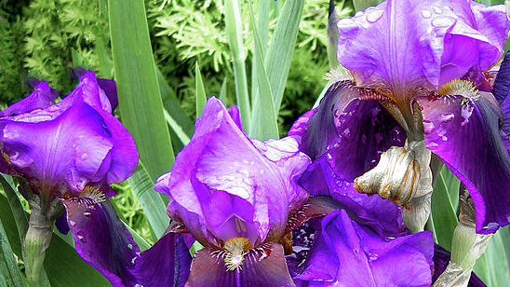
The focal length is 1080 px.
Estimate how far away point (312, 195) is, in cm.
39.9
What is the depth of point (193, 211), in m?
0.37
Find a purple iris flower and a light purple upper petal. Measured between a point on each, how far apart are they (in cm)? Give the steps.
Purple iris flower: pixel (234, 249), depth ≈ 38.2 cm
Light purple upper petal: pixel (422, 29), depth ≈ 37.1 cm
Difference across the image ≈ 10.0 cm
Depth difference = 38.2 - 37.1 = 1.1 cm
Straight-line distance = √(difference across the image² + depth difference²) = √(10.0² + 1.1²) = 10.1 cm
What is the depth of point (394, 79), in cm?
38.5
